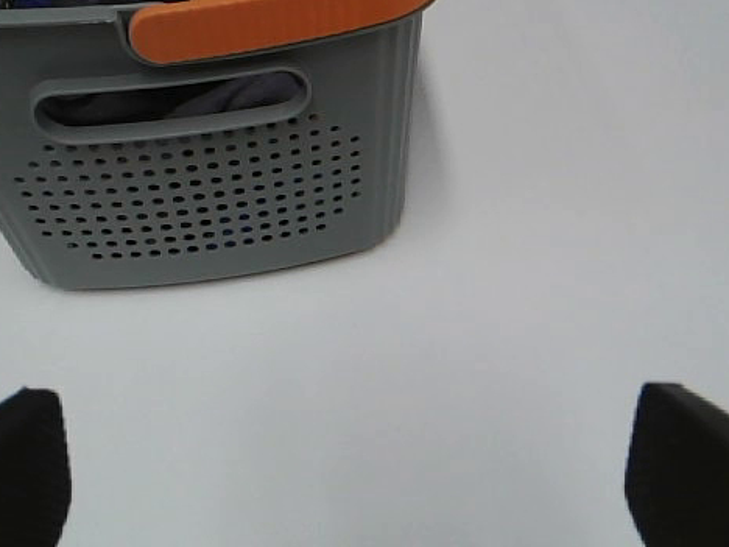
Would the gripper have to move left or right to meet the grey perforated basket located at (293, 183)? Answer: left
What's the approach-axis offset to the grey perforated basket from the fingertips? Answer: 28.0 cm
